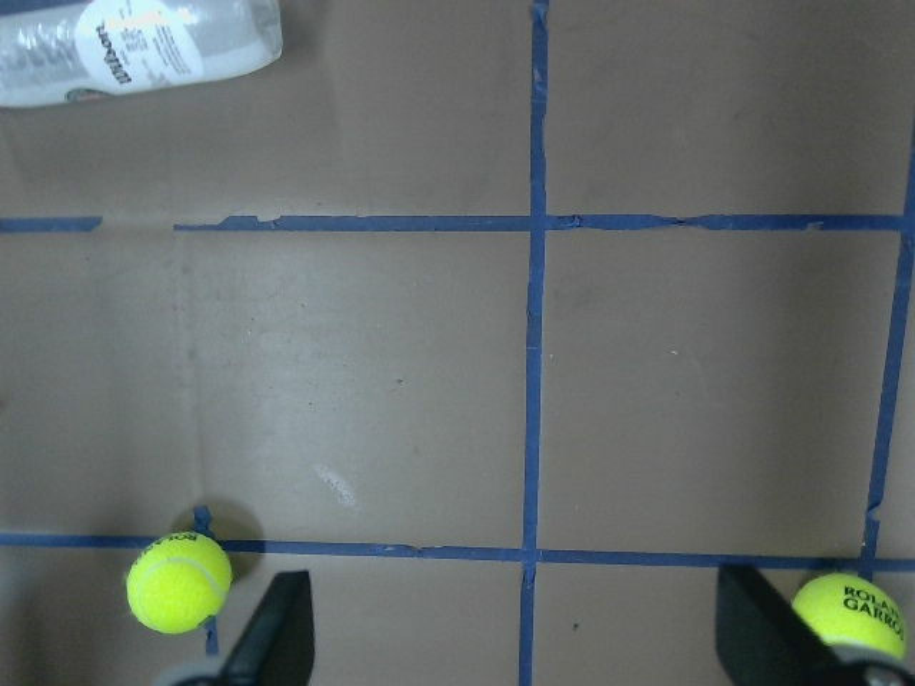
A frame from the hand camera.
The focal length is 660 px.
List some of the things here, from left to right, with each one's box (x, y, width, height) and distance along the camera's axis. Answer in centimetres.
1. clear plastic bottle: [0, 0, 283, 107], 39.3 cm
2. yellow tennis ball: [126, 532, 106, 103], 44.8 cm
3. yellow tennis ball: [792, 573, 114, 87], 42.0 cm

